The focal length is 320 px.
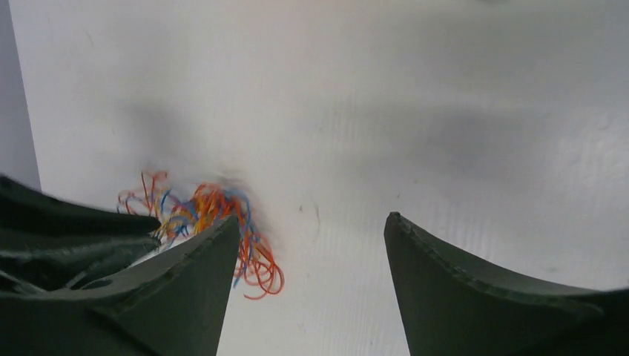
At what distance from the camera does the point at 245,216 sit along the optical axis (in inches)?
12.20

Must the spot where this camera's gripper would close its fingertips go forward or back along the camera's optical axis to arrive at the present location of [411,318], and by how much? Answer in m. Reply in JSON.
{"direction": "back", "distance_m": 0.042}

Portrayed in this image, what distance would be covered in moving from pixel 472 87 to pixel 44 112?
619mm

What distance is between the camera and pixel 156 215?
1.278 ft

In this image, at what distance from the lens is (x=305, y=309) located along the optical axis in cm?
29.2

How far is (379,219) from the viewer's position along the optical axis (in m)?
0.237

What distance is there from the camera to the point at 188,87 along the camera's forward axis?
0.318 m

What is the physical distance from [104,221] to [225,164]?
11.3 cm

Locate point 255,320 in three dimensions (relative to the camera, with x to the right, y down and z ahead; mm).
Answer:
(-59, 149, 330)

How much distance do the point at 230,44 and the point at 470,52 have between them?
19.6 centimetres

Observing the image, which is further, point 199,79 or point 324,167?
point 199,79

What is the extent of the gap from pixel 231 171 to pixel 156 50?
0.156 metres

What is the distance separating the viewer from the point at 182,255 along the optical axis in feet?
0.304

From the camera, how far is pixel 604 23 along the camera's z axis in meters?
0.152

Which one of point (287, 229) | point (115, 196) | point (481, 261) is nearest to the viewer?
point (481, 261)

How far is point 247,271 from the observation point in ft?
1.059

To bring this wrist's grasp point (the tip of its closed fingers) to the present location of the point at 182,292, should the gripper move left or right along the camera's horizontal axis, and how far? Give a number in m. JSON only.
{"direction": "left", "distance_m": 0.032}

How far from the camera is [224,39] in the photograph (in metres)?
0.284

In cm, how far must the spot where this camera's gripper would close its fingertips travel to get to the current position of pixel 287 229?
14.1

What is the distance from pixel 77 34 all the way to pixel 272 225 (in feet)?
1.229

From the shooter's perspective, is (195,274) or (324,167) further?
(324,167)

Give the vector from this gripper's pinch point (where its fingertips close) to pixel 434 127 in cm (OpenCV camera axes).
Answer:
(7.9, -5.0, 5.4)

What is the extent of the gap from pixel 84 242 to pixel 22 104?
53.6 cm

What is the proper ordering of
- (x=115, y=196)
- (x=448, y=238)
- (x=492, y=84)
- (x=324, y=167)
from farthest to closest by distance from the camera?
(x=115, y=196) → (x=324, y=167) → (x=448, y=238) → (x=492, y=84)

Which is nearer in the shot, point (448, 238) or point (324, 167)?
point (448, 238)

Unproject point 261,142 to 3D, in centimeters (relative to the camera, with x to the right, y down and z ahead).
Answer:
(-4.5, -3.2, 28.3)

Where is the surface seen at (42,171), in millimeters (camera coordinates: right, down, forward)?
(-478, -10, 563)
